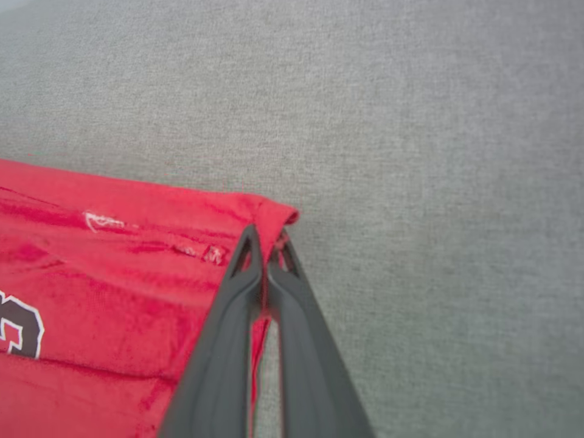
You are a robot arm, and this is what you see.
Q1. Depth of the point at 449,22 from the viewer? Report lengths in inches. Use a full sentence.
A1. The depth of the point at 449,22 is 7.1in.

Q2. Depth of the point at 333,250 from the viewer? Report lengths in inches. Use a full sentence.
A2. The depth of the point at 333,250 is 6.1in.

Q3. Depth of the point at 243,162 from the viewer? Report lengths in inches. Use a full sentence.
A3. The depth of the point at 243,162 is 6.9in.

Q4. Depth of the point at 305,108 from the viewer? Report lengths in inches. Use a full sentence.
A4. The depth of the point at 305,108 is 7.0in.

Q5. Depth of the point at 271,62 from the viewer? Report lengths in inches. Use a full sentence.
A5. The depth of the point at 271,62 is 7.6in.

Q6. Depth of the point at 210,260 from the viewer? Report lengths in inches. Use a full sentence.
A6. The depth of the point at 210,260 is 6.1in.

